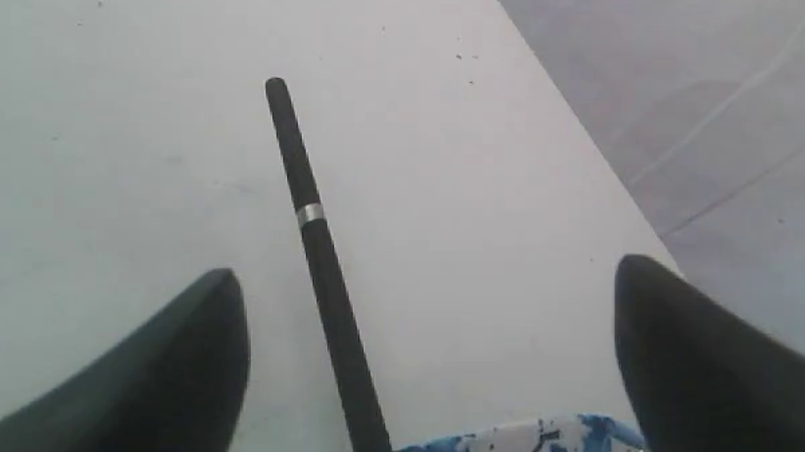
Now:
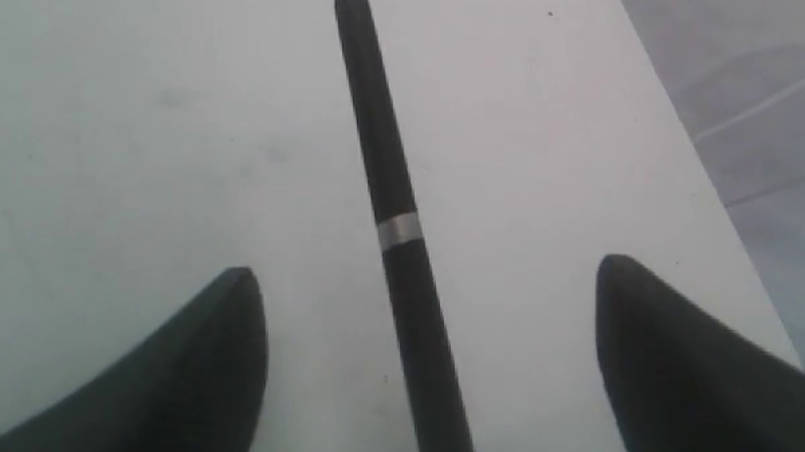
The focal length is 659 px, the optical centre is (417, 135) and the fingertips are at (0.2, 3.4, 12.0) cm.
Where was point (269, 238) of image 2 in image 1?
[245, 250]
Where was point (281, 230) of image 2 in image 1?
[253, 245]
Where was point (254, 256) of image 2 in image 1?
[234, 261]
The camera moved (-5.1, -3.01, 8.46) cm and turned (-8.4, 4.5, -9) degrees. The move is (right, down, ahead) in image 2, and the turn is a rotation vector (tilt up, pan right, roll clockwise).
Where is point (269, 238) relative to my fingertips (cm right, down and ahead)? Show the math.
Match in image 1: (245, 250)
Lens distortion: small
Corrected for the turn = (245, 250) rotated by (8.4, -4.5, 9) degrees = (182, 122)
Disparity in y = 122 − 238 = -116 px
Pixels from centre = 122 − 135 = -13 px
Depth = (focal length × move down − pixels from centre × move ahead) / disparity = (659 × (-3.01) − (-13) × 8.46) / (-116) = (-1983.59 − (-109.98)) / (-116) = -1873.61 / (-116) = 16.2 cm
Right of the camera = (x − centre x) × depth / focal length = (269 − 417) × 16.2 / 659 = -3.6 cm
Down from the camera = (y − centre y) × depth / focal length = (238 − 135) × 16.2 / 659 = 2.5 cm
Offset = (right, down, depth) − fingertips = (-3.6, 2.5, 16.2) − (0.2, 3.4, 12.0) = (-3.8, -0.9, 4.2) cm
Is that point where the fingertips would close? no
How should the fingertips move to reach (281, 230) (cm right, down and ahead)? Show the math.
Match in image 1: (253, 245)
Lens distortion: small
Corrected for the turn = (253, 245) rotated by (8.4, -4.5, 9) degrees = (191, 118)
Disparity in y = 118 − 230 = -112 px
Pixels from centre = 118 − 135 = -17 px
Depth = (focal length × move down − pixels from centre × move ahead) / disparity = (659 × (-3.01) − (-17) × 8.46) / (-112) = (-1983.59 − (-143.82)) / (-112) = -1839.77 / (-112) = 16.4 cm
Right of the camera = (x − centre x) × depth / focal length = (281 − 417) × 16.4 / 659 = -3.4 cm
Down from the camera = (y − centre y) × depth / focal length = (230 − 135) × 16.4 / 659 = 2.4 cm
Offset = (right, down, depth) − fingertips = (-3.4, 2.4, 16.4) − (0.2, 3.4, 12.0) = (-3.6, -1.0, 4.4) cm
Is that point where the fingertips would close? no
